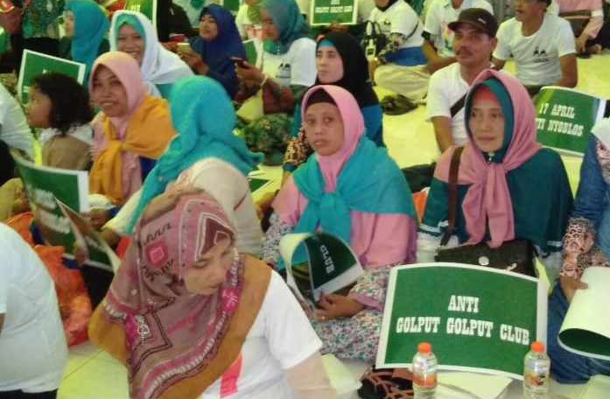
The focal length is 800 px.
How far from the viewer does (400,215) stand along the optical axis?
9.51 feet

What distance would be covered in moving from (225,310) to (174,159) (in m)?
1.36

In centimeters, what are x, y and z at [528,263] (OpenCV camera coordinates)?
(78, 22, 276)

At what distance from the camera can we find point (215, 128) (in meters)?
3.02

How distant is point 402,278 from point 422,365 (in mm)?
317

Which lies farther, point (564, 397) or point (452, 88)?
point (452, 88)

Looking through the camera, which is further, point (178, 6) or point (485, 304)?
point (178, 6)

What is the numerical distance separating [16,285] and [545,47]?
12.6ft

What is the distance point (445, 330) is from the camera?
102 inches

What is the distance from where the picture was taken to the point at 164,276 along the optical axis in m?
1.73

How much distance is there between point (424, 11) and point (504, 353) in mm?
5396

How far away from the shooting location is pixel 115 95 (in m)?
3.63

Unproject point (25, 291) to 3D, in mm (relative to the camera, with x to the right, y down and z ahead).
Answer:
(-753, 249, 2196)

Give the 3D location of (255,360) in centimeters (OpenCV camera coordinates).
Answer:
(-12, 37, 187)

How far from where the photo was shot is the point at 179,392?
6.08 ft

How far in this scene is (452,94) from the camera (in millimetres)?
3902

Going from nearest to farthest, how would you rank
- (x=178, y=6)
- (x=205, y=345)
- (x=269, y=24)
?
1. (x=205, y=345)
2. (x=269, y=24)
3. (x=178, y=6)

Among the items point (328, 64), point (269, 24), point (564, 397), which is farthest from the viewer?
point (269, 24)

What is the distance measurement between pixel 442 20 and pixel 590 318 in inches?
158

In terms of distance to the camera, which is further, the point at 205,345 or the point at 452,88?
the point at 452,88

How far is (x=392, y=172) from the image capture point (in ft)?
9.65

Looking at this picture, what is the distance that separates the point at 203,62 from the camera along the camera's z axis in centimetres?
531

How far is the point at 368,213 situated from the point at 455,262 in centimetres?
38
